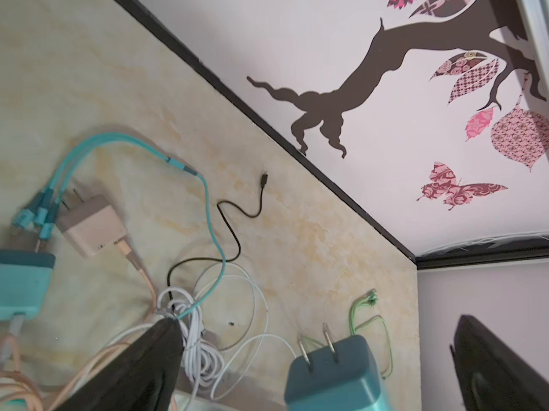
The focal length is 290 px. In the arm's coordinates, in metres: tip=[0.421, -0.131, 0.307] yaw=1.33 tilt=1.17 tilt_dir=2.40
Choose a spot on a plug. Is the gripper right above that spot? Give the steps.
Plug: pixel (92, 226)
Where the gripper would land: (75, 335)
Error right in the picture ≈ -0.020 m, after correcting for the viewing angle (in raw pixels, the point is right of the landing spot)
Error up in the picture ≈ 0.088 m
Picture right, in the arm's axes = (cos(yaw), sin(yaw)) = (cos(1.33), sin(1.33)) = (0.238, 0.971)
Picture up, in the arm's axes = (-sin(yaw), cos(yaw)) = (-0.971, 0.238)
Move = error right · picture right + error up · picture up = -0.020 · (0.238, 0.971) + 0.088 · (-0.971, 0.238) = (-0.090, 0.002) m
Target = tip + move = (0.421, -0.131) + (-0.090, 0.002) = (0.331, -0.129) m
Length of the move = √((-0.090)² + 0.002²) = 0.090 m
Lined up (within 0.02 m)? 0.090 ≥ 0.02, so no
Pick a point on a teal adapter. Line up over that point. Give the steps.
Teal adapter: pixel (15, 279)
Where the gripper would land: (75, 335)
Error right in the picture ≈ -0.058 m
Error up in the picture ≈ 0.038 m
Picture right, in the arm's axes = (cos(yaw), sin(yaw)) = (cos(1.33), sin(1.33)) = (0.238, 0.971)
Picture up, in the arm's axes = (-sin(yaw), cos(yaw)) = (-0.971, 0.238)
Move = error right · picture right + error up · picture up = -0.058 · (0.238, 0.971) + 0.038 · (-0.971, 0.238) = (-0.051, -0.047) m
Target = tip + move = (0.421, -0.131) + (-0.051, -0.047) = (0.370, -0.178) m
Length of the move = √((-0.051)² + (-0.047)²) = 0.069 m
Already lined up (within 0.02 m)? 0.069 ≥ 0.02, so no
